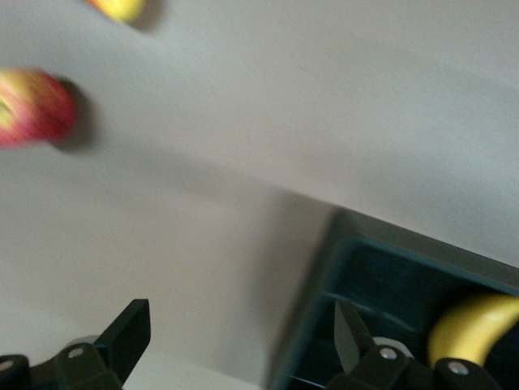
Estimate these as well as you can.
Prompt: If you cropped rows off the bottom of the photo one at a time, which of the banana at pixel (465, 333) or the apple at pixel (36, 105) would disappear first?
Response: The banana

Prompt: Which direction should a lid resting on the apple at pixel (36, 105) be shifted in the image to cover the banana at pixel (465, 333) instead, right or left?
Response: Right

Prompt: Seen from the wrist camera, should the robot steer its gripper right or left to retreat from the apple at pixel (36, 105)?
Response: Right

